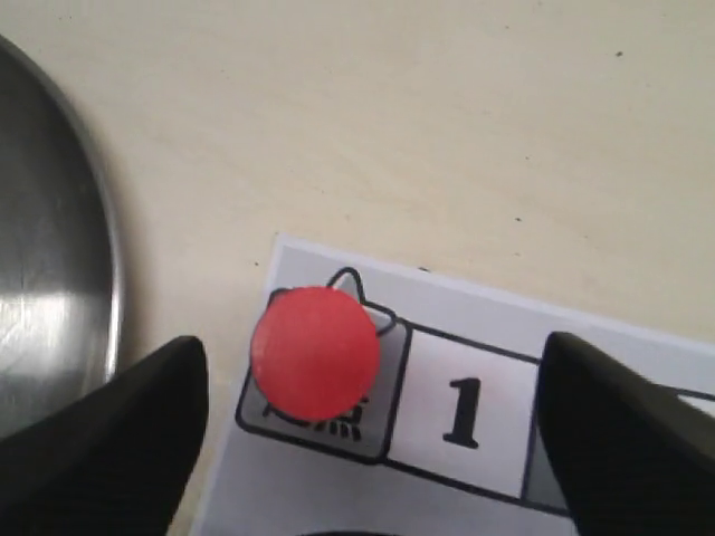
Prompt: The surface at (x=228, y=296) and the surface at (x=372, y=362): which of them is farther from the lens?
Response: surface at (x=228, y=296)

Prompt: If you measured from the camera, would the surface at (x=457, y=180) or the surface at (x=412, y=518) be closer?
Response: surface at (x=412, y=518)

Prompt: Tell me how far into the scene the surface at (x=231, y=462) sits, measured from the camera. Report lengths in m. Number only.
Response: 0.185

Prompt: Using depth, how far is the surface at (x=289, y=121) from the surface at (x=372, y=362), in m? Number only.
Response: 0.115

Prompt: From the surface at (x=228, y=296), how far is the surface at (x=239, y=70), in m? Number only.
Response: 0.092

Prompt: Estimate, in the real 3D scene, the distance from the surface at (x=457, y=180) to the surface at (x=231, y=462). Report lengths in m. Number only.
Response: 0.130

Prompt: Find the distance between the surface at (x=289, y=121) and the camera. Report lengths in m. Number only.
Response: 0.218

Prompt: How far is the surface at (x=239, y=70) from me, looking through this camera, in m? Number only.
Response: 0.224

